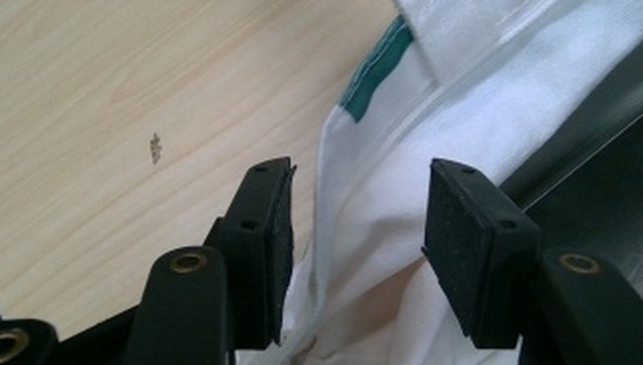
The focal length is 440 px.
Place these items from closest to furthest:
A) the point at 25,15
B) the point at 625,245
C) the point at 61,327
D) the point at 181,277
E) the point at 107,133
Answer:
the point at 181,277 → the point at 625,245 → the point at 61,327 → the point at 107,133 → the point at 25,15

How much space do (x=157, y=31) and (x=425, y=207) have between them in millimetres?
184

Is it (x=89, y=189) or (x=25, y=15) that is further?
(x=25, y=15)

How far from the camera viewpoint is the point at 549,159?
17.6 centimetres

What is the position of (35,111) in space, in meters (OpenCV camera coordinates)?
(-0.158, -0.039, 0.244)

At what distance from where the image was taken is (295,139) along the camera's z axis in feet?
0.683

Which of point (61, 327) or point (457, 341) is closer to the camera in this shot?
point (457, 341)

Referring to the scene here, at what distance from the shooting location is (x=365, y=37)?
21.3 centimetres

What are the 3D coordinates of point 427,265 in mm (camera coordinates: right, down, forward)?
(36, 28, 146)

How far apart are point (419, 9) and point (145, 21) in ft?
0.587

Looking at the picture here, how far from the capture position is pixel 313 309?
134 mm

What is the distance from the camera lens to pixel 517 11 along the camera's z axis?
13.3 cm

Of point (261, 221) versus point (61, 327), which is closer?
point (261, 221)

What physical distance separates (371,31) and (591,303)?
17.7 cm

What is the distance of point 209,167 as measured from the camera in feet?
0.702

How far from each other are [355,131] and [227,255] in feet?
0.189

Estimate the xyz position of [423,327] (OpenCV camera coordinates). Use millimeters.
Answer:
(33, 47, 139)

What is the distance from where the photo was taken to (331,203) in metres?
0.123

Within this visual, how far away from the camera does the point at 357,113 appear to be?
0.120 metres

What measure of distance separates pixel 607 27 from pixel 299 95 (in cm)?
12.8

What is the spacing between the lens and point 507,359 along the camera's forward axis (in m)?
0.163

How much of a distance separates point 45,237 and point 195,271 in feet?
0.639

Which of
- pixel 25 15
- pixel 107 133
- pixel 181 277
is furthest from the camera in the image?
pixel 25 15
